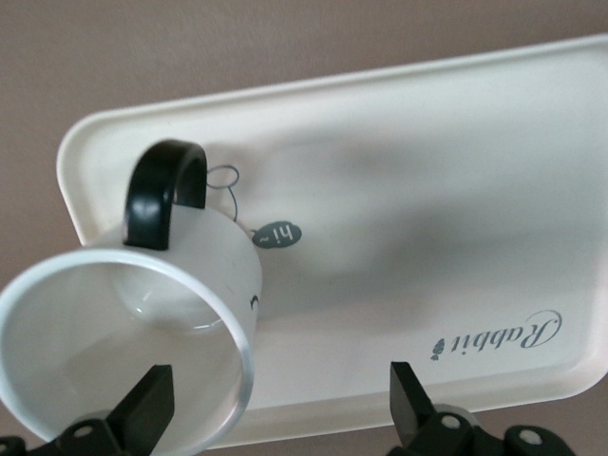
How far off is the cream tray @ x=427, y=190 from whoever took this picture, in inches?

8.3 inches

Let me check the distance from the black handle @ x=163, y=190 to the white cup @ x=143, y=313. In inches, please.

4.3 inches

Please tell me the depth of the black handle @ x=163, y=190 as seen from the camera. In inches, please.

5.2 inches

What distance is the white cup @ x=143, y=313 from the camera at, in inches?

8.3 inches

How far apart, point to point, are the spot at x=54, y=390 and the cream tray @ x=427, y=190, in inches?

8.1 inches

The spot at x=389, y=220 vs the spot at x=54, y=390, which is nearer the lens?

the spot at x=54, y=390

